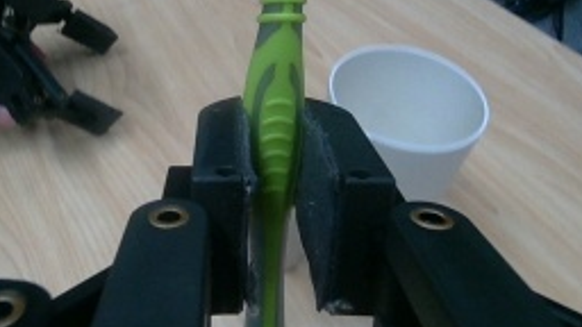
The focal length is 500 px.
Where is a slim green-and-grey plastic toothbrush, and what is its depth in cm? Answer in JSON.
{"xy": [273, 94], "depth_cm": 9.5}
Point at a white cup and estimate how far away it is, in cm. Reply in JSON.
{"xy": [414, 101], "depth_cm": 27.8}
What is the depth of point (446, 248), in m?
0.065
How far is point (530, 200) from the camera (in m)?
0.313
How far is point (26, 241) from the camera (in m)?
0.293
